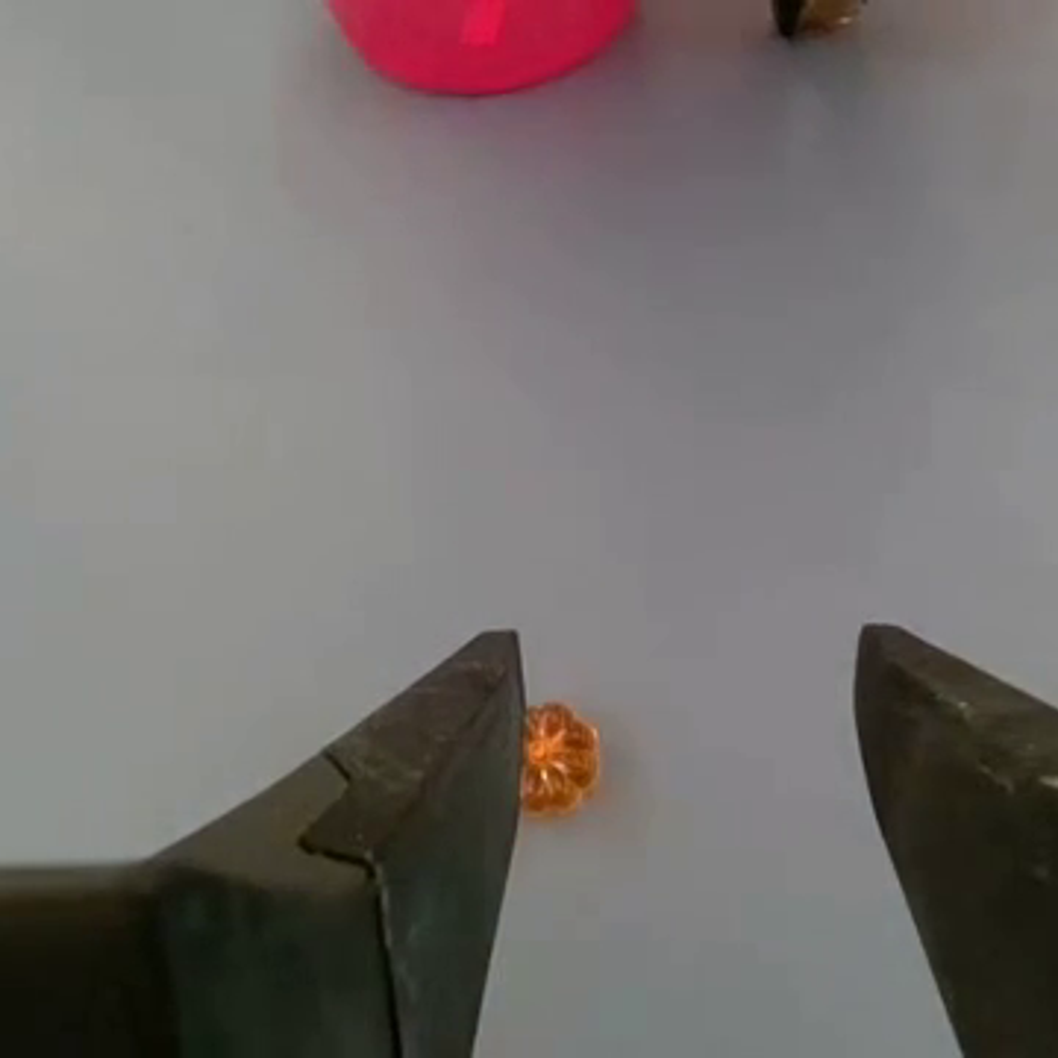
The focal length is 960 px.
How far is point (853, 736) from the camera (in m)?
0.204
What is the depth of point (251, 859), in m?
0.060
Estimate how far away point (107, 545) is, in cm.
23.7
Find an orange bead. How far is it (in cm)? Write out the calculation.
Pixel: (556, 736)
Opposite edges: (559, 703), (559, 812)
Apparent span = 812 − 703 = 109 px
Physical span ≈ 2.2 cm
Distance = focal length × physical span / apparent span = 960 × 2.2 / 109 = 19.4 cm
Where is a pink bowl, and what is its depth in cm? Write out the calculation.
Pixel: (454, 45)
Opposite edges: (357, 47), (601, 47)
Apparent span = 601 − 357 = 244 px
Physical span ≈ 7.4 cm
Distance = focal length × physical span / apparent span = 960 × 7.4 / 244 = 29.1 cm
